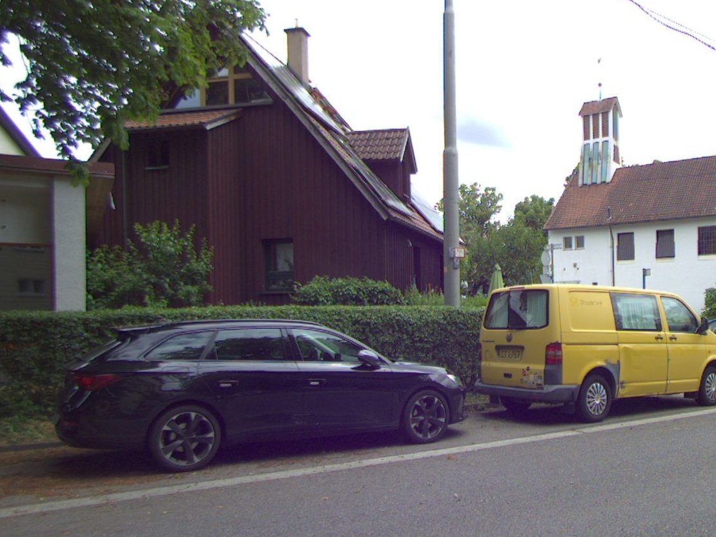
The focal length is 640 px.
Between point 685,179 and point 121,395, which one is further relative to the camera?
point 685,179

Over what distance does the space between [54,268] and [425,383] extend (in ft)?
28.0

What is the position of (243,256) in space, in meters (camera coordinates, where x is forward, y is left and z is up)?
(17.44, 2.91, 0.28)

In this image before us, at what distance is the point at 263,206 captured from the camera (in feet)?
56.7

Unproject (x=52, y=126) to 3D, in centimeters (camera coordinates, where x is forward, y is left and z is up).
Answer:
(838, 355, 160)

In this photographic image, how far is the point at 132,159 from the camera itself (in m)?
17.1

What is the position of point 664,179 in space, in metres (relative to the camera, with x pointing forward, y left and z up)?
(50.98, -25.83, 7.32)

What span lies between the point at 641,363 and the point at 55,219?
36.0 ft

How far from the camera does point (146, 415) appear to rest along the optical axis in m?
6.37

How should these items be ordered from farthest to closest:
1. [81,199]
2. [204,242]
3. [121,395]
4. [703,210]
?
1. [703,210]
2. [204,242]
3. [81,199]
4. [121,395]

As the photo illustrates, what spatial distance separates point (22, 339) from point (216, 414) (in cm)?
347

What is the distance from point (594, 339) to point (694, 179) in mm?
47637

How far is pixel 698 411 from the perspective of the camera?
28.8ft

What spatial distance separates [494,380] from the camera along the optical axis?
9.29 m

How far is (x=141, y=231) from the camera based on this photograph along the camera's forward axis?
657 inches

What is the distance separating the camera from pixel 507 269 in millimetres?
20267

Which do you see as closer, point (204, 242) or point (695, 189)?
point (204, 242)

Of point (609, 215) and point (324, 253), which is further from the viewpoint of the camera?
point (609, 215)

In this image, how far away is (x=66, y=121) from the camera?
9180 mm

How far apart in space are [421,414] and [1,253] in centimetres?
1403

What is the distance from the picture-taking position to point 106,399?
618cm

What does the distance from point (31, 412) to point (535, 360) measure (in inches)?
251

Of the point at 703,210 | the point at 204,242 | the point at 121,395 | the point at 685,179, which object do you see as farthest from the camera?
the point at 685,179
